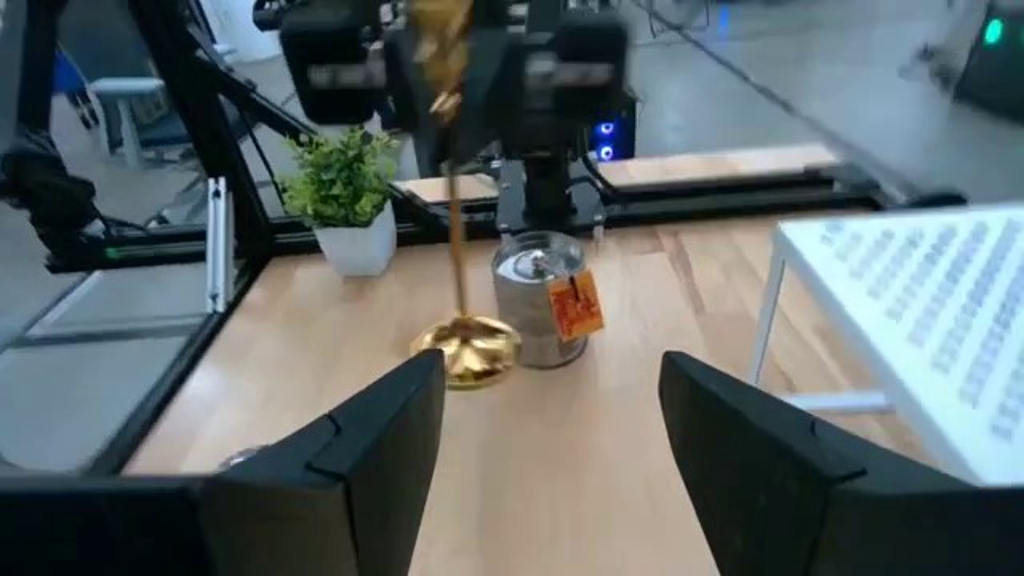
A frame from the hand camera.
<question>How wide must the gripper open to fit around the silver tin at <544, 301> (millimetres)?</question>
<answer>The true width of the silver tin at <544, 301> is 81 millimetres.</answer>
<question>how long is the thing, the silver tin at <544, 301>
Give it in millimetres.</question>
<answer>The actual length of the silver tin at <544, 301> is close to 115 millimetres.</answer>
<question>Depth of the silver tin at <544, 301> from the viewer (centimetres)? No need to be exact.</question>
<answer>The distance between the lens and the silver tin at <544, 301> is 39 centimetres.</answer>
